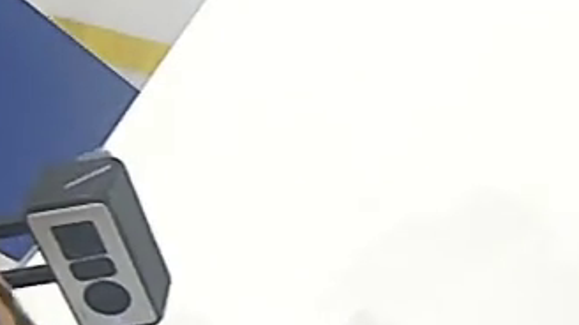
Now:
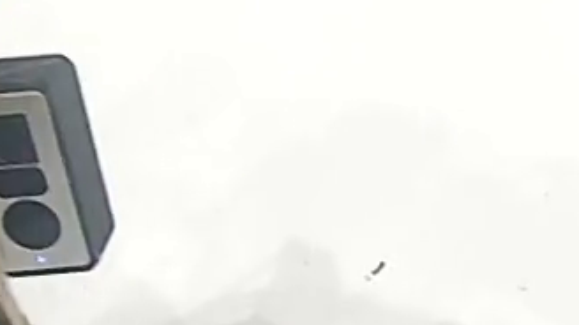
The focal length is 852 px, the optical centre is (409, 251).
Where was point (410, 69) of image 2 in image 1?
[483, 162]
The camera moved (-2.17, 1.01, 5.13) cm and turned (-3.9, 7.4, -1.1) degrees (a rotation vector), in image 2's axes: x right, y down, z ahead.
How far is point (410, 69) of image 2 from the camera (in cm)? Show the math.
In image 1: (483, 162)
Lens distortion: small
With the camera's turn undone = (483, 162) rotated by (3.9, -7.4, 1.1) degrees = (375, 104)
Shift in x = 375 - 410 = -35 px
Pixels from centre = 375 - 409 = -34 px
Depth = (focal length * move right - pixels from centre * move ahead) / shift = (852 * (-2.17) - (-34) * 5.13) / (-35) = (-1848.84 - (-174.42)) / (-35) = -1674.42 / (-35) = 47.8 cm
